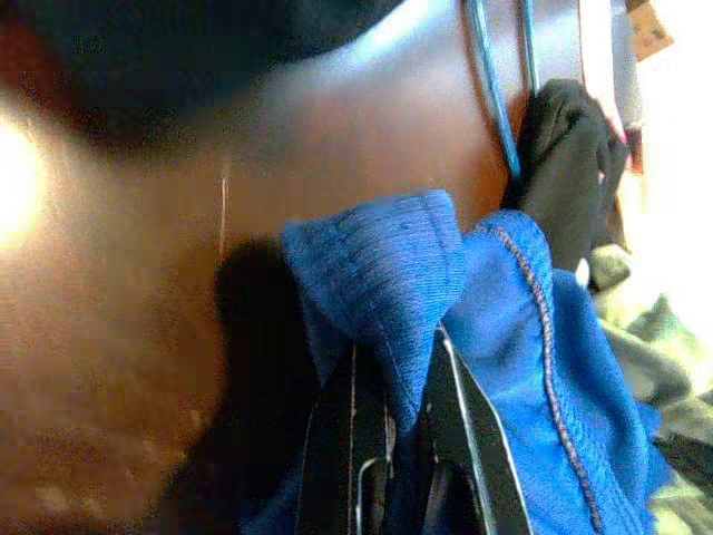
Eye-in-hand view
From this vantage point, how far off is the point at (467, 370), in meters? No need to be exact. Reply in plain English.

Its depth is about 0.08 m.

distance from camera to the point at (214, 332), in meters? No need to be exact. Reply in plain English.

Looks like 0.10 m.

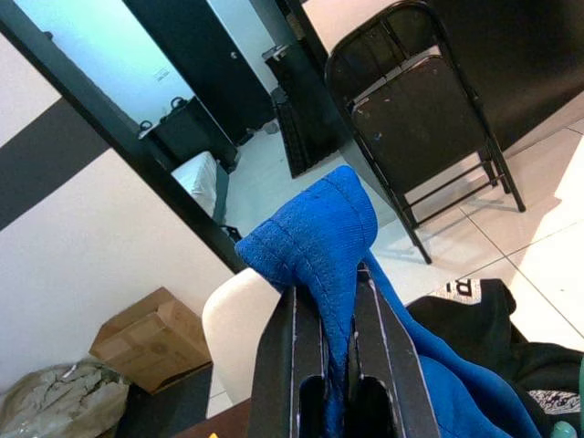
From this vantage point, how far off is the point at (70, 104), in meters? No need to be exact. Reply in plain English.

Its depth is about 1.19 m.

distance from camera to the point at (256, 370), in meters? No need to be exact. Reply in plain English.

Looks like 0.07 m.

